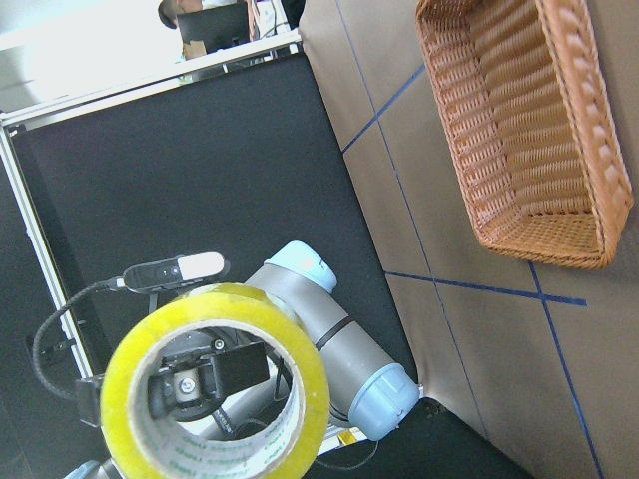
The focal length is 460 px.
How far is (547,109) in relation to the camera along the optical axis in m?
0.53

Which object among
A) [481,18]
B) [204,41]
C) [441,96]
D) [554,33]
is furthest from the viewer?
[204,41]

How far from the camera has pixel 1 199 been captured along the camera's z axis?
1.33m

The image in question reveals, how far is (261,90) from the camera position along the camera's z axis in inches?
57.76

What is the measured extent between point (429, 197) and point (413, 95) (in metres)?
0.21

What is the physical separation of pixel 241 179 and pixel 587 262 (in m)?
1.14

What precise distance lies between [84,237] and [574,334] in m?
1.32

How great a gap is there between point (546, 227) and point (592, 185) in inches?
6.36

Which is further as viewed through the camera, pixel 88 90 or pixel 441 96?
pixel 88 90

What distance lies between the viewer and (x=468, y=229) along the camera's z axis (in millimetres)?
831

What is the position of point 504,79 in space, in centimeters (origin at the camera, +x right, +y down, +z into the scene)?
(23.1, -20.0, 58.0)

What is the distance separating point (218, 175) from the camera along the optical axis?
145.5 centimetres

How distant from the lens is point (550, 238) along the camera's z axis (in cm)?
55.9

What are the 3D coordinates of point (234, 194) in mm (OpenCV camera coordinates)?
(-274, -139, 1462)

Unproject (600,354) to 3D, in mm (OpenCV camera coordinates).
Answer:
(364, 152, 600)

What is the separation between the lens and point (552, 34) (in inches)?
16.05

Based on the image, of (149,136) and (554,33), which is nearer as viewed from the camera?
(554,33)

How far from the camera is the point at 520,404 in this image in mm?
874

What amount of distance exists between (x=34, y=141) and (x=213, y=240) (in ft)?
1.98

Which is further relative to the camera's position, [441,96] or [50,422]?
[50,422]

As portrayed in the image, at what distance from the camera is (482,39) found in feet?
1.94

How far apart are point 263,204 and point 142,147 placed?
40.7 centimetres

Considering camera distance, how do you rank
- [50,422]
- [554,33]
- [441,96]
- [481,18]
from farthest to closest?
[50,422], [441,96], [481,18], [554,33]
